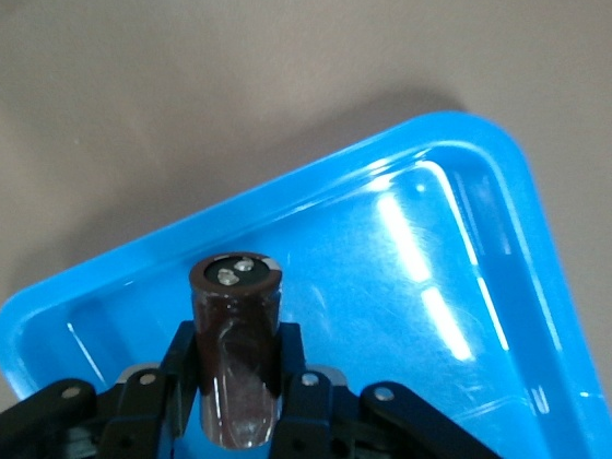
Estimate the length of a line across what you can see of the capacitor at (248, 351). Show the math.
Actual size: about 2.6 cm
Edge pixels: (198, 351), (279, 351)
Apparent size = 279 - 198 = 81 px
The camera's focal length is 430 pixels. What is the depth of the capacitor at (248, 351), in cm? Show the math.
Depth = focal length * actual size / apparent size = 430 * 2.6 / 81 = 13.8 cm
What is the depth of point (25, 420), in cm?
9.8
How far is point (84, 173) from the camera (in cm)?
21.3
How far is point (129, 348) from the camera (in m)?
0.23
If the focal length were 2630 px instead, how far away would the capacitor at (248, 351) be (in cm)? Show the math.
Depth = focal length * actual size / apparent size = 2630 * 2.6 / 81 = 84.4 cm
